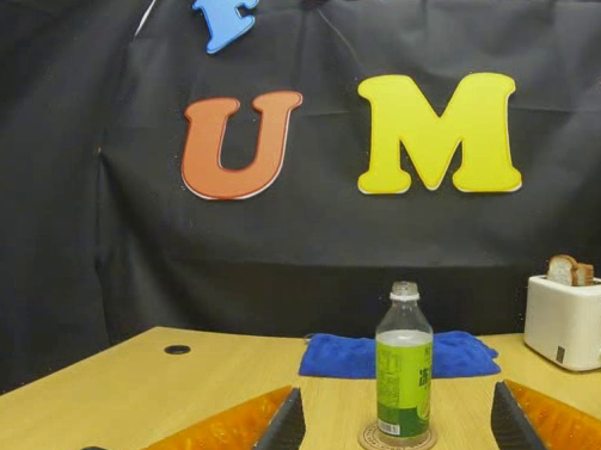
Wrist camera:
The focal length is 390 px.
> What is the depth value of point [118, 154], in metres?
Approximately 0.860 meters
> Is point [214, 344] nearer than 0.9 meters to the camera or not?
Yep
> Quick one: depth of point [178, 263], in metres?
Approximately 0.815 meters
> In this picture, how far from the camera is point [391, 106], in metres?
Approximately 0.720 meters
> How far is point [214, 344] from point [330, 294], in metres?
Approximately 0.261 meters
